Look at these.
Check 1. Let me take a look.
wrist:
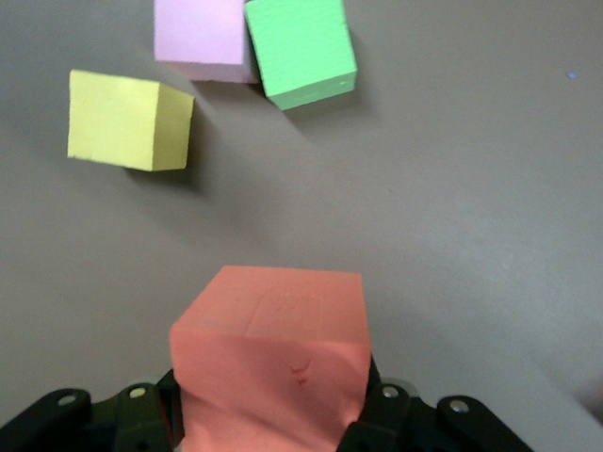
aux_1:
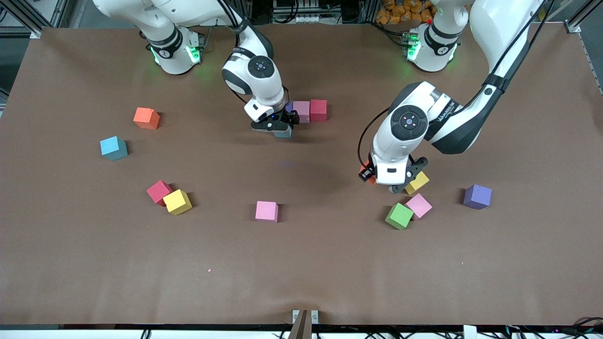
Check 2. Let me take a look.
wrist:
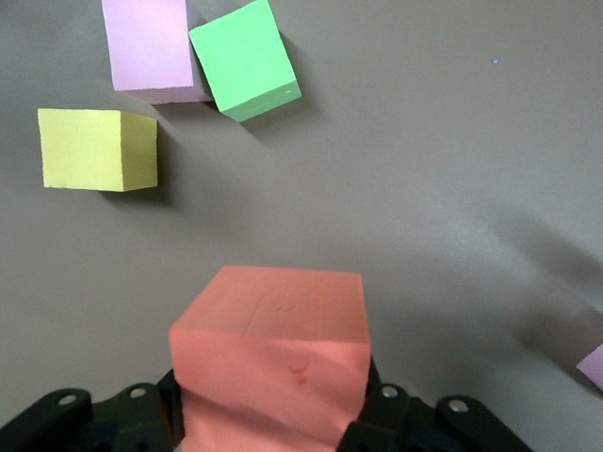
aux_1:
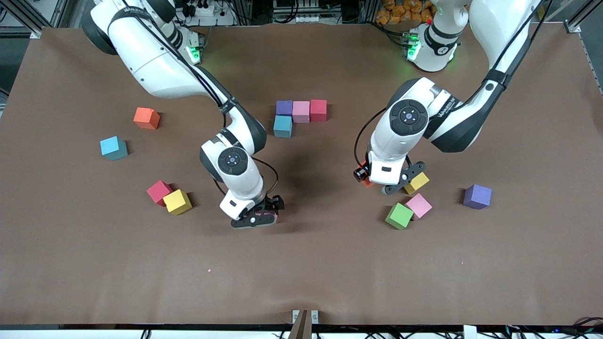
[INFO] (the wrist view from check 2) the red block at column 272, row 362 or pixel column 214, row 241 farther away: pixel column 214, row 241
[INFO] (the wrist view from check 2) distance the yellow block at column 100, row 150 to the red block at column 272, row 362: 0.238m
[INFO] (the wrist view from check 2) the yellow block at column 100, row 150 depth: 0.272m
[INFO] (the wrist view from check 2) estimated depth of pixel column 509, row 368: 0.362m
